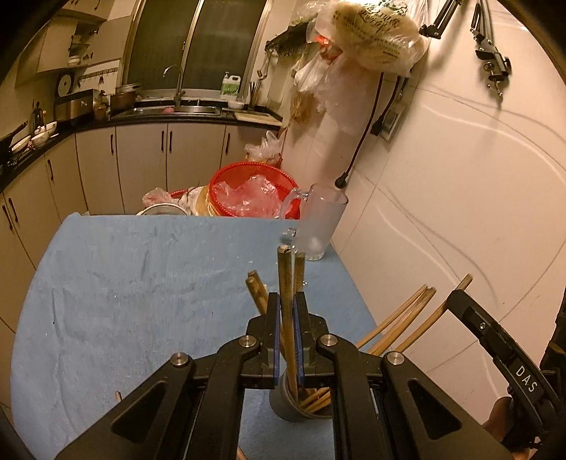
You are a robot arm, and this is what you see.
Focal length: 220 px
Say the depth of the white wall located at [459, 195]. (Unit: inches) Roughly 11.8 in.
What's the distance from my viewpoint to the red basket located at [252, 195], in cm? Approximately 67.5 cm.
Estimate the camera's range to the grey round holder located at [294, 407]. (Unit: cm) Its depth is about 16.4 cm.
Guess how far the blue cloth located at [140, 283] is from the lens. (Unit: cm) Its depth is about 31.2 cm.
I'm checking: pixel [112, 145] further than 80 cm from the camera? yep
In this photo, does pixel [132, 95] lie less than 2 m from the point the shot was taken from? yep
